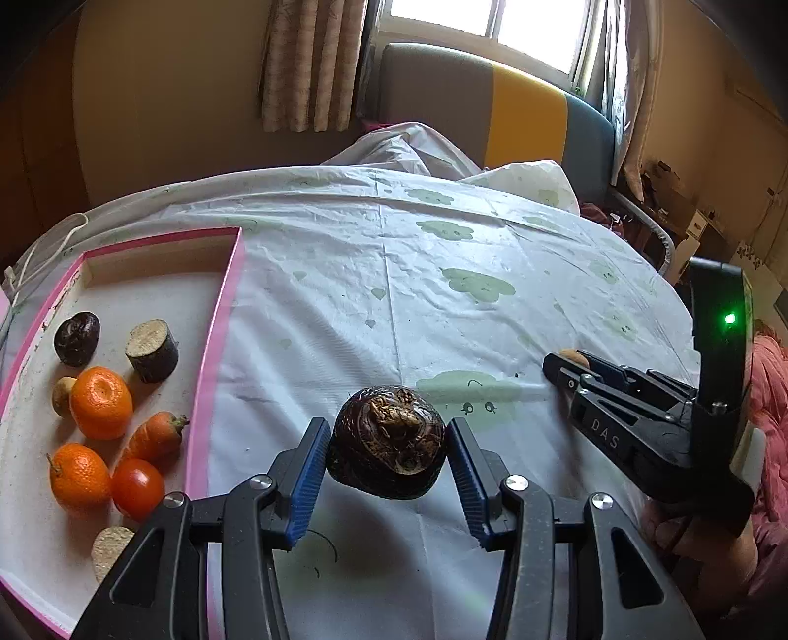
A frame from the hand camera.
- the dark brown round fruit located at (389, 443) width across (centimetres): 4.3
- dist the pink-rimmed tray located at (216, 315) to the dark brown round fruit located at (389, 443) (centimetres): 12.0
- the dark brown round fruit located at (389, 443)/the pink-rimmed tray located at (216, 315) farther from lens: pink-rimmed tray
